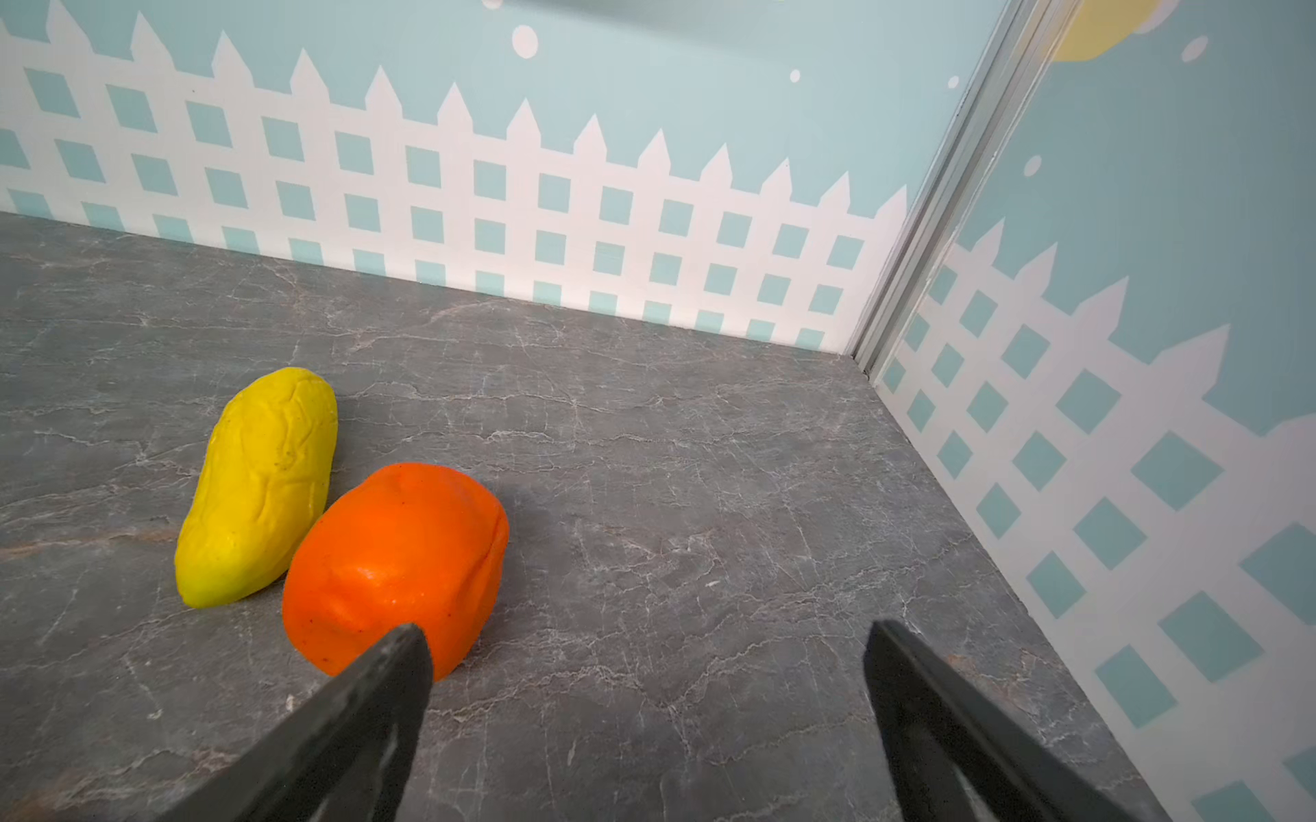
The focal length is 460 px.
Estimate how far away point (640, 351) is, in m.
0.419
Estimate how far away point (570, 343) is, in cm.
40.8
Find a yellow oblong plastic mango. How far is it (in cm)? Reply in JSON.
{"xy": [262, 489], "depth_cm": 19.0}
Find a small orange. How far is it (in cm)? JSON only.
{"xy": [399, 557], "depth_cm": 15.7}
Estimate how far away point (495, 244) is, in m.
0.469
